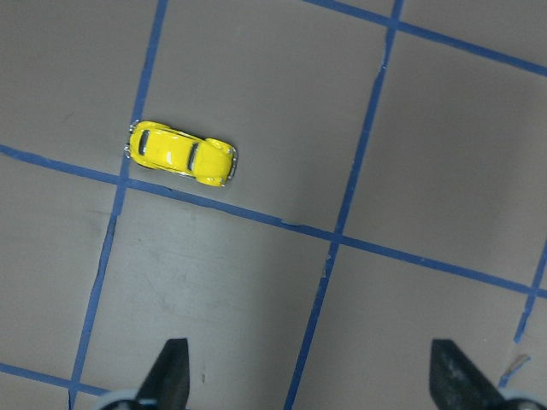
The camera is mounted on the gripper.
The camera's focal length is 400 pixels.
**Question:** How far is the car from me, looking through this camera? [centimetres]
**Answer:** About 40 centimetres

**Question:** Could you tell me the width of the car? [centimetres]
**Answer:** About 4 centimetres

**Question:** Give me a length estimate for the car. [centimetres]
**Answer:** About 11 centimetres

